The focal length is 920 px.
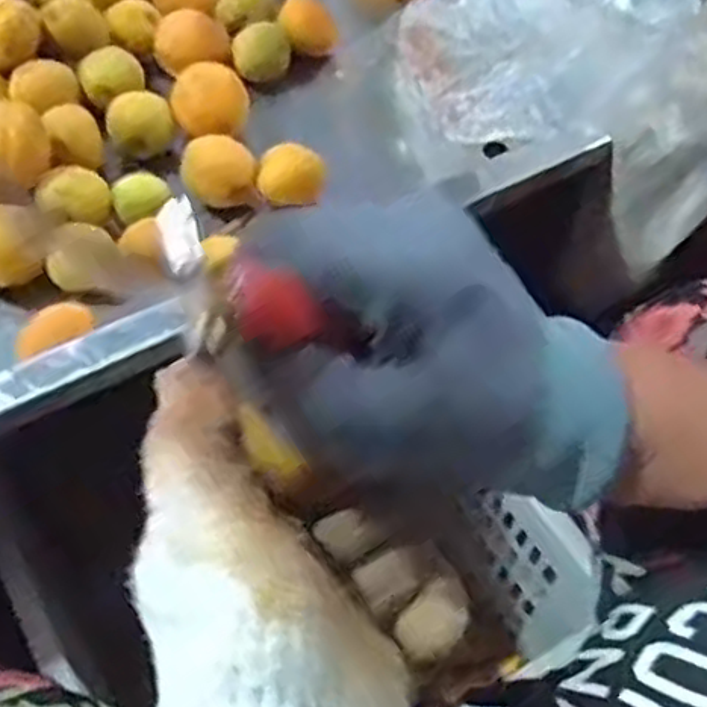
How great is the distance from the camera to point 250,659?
0.733 ft

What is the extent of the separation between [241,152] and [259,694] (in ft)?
1.434

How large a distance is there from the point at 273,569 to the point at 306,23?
535 millimetres

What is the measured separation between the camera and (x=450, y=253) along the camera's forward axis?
25.1 cm

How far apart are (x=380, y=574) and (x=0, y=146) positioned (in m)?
0.410

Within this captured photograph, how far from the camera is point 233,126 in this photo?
2.115 ft

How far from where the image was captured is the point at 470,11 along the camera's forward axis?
0.615 metres

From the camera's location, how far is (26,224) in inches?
22.19

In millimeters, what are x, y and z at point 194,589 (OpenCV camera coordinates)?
(-41, 61, 235)

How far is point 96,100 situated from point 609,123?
352 millimetres

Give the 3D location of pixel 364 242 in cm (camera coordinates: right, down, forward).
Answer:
(0.3, -2.9, 24.3)

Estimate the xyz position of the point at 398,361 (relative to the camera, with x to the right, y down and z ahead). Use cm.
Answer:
(1.2, 0.2, 24.9)

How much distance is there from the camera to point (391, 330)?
0.811 ft

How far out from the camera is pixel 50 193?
0.570 metres

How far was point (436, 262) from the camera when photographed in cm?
24.9

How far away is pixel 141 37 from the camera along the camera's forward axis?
0.684 meters

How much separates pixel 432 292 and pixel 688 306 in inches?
11.81
